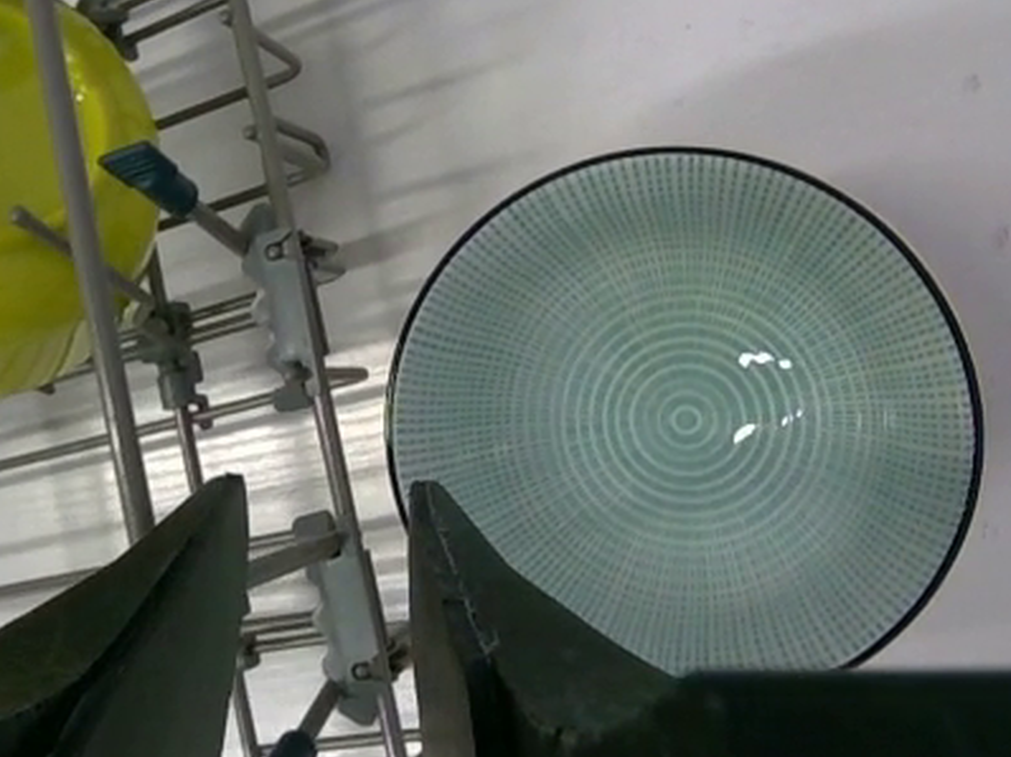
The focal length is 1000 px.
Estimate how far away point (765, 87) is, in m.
0.268
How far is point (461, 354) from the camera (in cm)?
22.2
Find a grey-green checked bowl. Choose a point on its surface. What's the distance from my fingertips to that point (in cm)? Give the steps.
Where the fingertips would meet: at (322, 502), depth ≈ 14.9 cm
Grey-green checked bowl: at (684, 377), depth ≈ 22.5 cm
Ahead = object depth - fingertip depth = 22.5 - 14.9 = 7.6 cm
Right of the fingertips ≈ 7.9 cm
Down from the fingertips ≈ -1.9 cm
Total distance = √(ahead² + right² + down²) = √(7.6² + 7.9² + (-1.9)²) = 11.1 cm
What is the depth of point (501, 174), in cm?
29.5
